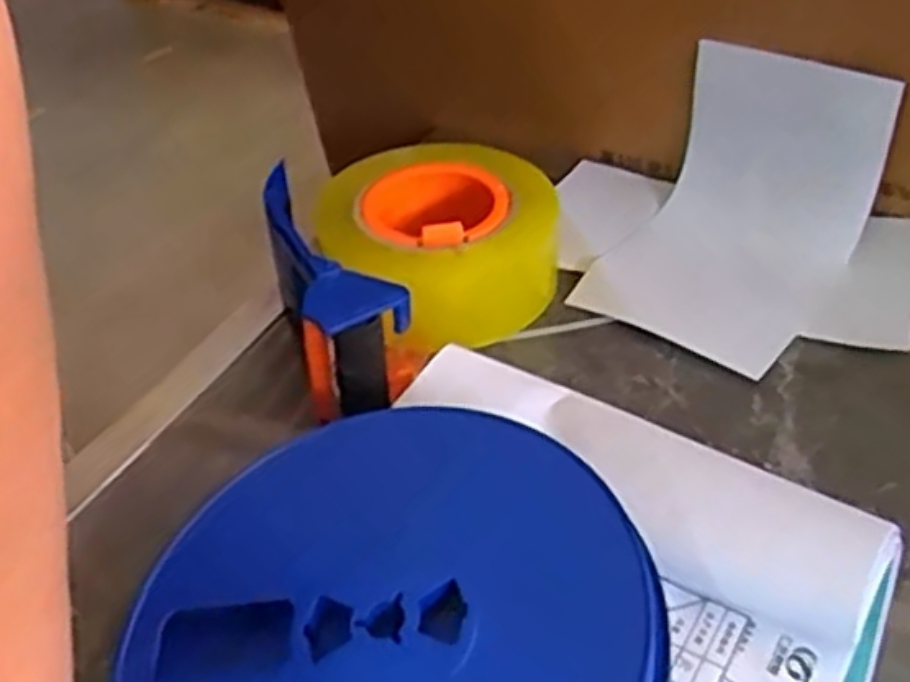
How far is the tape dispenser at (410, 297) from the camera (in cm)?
48.9
